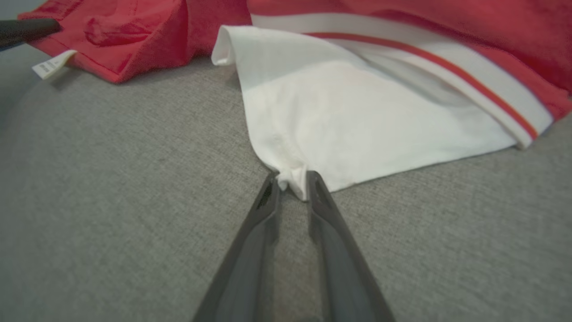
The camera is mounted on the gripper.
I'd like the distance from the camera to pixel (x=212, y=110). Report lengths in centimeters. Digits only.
14.2
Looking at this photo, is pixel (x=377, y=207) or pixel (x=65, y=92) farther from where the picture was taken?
pixel (x=65, y=92)
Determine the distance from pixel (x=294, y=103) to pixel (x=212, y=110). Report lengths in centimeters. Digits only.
5.4
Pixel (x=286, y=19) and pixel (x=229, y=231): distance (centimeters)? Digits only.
12.6
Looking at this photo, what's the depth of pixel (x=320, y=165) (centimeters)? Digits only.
10.8
